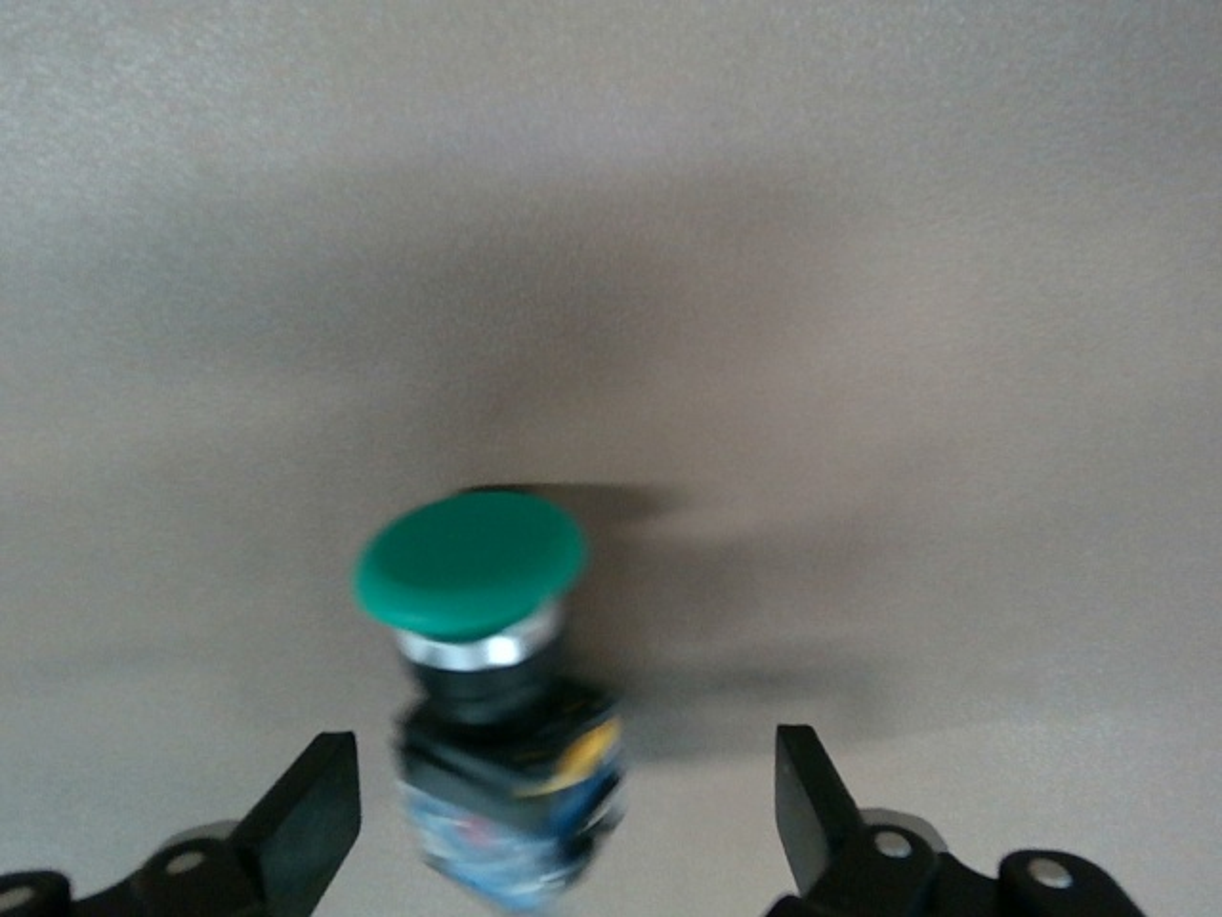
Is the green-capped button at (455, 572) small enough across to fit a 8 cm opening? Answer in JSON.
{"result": true}

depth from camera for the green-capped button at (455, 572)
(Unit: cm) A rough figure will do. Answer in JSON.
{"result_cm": 12}

